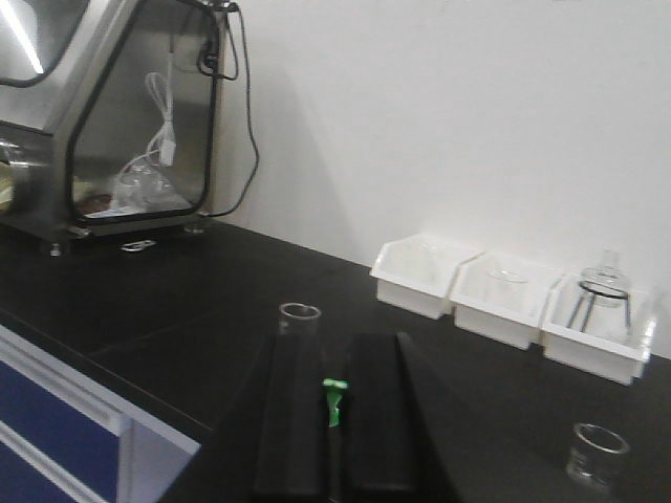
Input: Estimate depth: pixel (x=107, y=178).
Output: 43.6 inches
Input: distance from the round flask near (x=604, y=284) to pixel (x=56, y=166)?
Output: 39.2 inches
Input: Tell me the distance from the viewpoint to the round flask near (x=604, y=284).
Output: 34.2 inches
